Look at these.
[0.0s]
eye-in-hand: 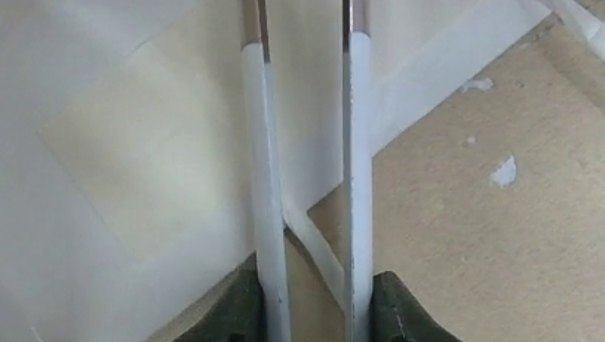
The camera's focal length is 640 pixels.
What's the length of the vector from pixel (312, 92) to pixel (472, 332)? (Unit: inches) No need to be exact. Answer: I get 3 in.
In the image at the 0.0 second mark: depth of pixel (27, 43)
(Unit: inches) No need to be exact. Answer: Roughly 6 in.
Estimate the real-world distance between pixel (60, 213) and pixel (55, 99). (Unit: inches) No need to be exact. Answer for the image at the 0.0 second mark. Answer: I'd say 1 in.
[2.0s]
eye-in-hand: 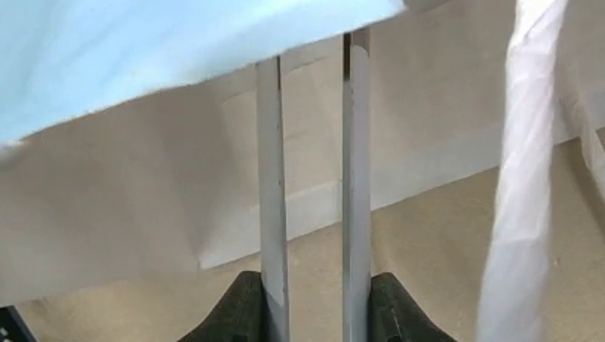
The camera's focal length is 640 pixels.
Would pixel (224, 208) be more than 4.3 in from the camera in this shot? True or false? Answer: True.
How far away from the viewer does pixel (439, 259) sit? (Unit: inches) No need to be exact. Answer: I'd estimate 8 in.
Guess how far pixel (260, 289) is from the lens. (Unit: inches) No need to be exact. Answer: Roughly 5 in.
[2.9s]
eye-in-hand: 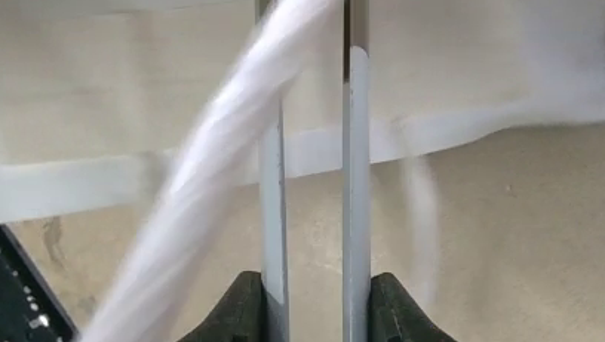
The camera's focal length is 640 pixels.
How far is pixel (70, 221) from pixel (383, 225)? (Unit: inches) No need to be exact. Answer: I'd say 6 in.
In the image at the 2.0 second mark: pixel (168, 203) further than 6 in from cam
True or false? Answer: True.
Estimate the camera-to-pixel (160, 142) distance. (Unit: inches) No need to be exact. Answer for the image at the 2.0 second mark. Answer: 9 in from the camera.
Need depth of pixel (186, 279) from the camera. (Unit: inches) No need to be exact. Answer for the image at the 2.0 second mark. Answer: Roughly 9 in from the viewpoint.
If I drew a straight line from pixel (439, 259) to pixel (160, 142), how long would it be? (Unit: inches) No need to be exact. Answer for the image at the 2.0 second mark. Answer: Best guess: 4 in.
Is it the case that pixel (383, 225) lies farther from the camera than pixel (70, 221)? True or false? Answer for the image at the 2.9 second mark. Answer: False.
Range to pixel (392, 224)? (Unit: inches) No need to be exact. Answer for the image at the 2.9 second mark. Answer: Roughly 9 in.
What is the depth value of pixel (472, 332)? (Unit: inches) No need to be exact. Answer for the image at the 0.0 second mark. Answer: I'd estimate 6 in.
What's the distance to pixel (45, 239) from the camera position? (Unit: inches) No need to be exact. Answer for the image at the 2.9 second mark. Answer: It's about 12 in away.
